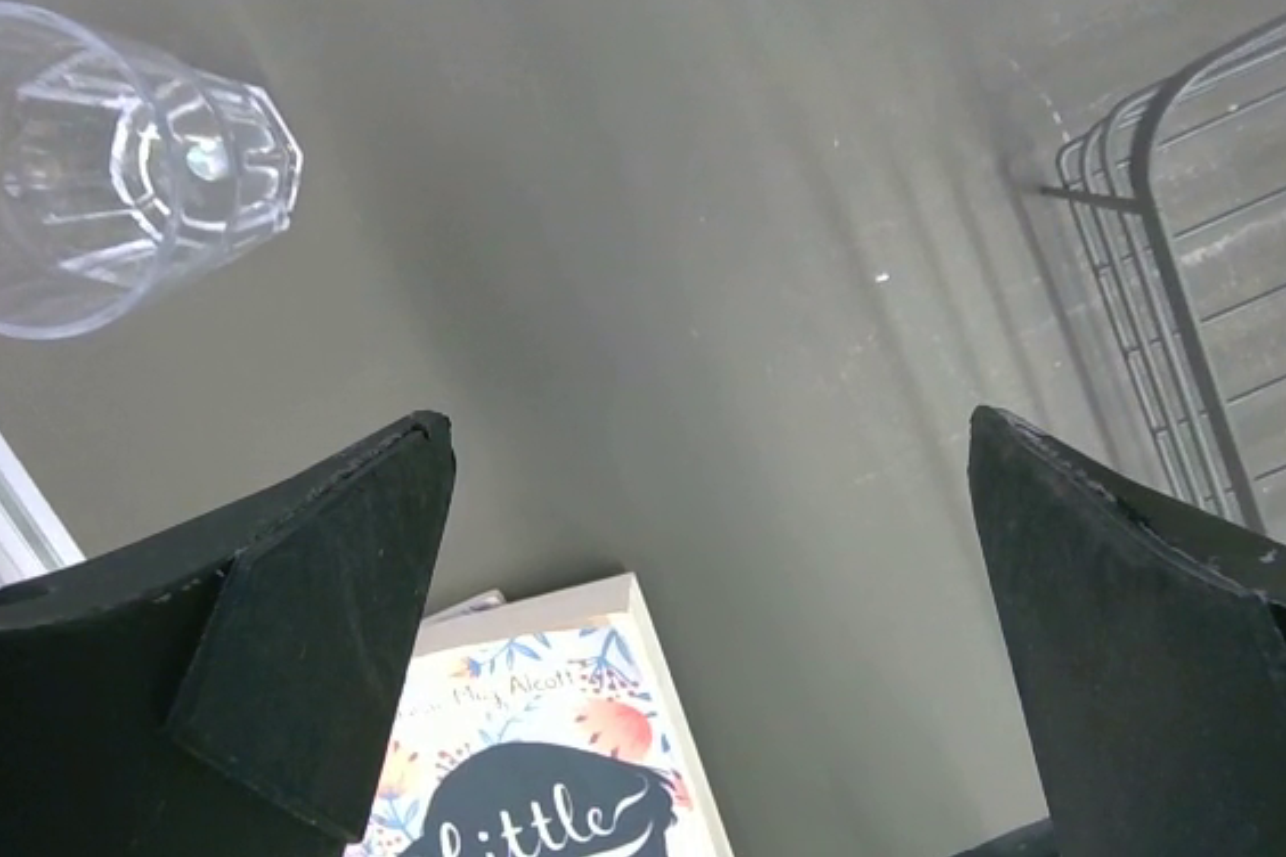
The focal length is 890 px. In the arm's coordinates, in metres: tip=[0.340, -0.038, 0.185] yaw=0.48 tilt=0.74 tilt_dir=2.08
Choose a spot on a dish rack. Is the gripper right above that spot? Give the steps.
Dish rack: pixel (1243, 194)
Spot straight below the gripper: (725, 307)
Gap right in the image ≈ 0.179 m
Gap up in the image ≈ 0.038 m
Image right, in the arm's axes = (cos(yaw), sin(yaw)) = (cos(0.48), sin(0.48)) = (0.887, 0.462)
Image up, in the arm's axes = (-sin(yaw), cos(yaw)) = (-0.462, 0.887)
Move = gap right × image right + gap up × image up = 0.179 × (0.887, 0.462) + 0.038 × (-0.462, 0.887) = (0.141, 0.116) m
Target = tip + move = (0.340, -0.038) + (0.141, 0.116) = (0.481, 0.078) m
Length of the move = √(0.141² + 0.116²) = 0.183 m
Lined up (within 0.02 m)? 0.183 ≥ 0.02, so no
